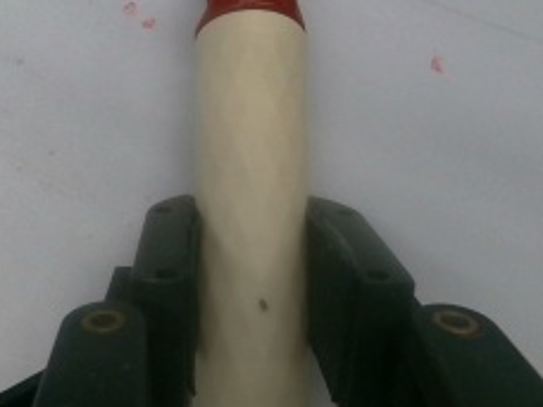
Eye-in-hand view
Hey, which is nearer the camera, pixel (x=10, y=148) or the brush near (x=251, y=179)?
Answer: brush near (x=251, y=179)
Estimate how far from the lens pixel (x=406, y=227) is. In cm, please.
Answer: 12.1
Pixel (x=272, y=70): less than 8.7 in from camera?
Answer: yes
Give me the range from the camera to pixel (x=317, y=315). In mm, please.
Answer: 86
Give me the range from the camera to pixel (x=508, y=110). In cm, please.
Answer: 13.5
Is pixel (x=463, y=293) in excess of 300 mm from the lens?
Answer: no
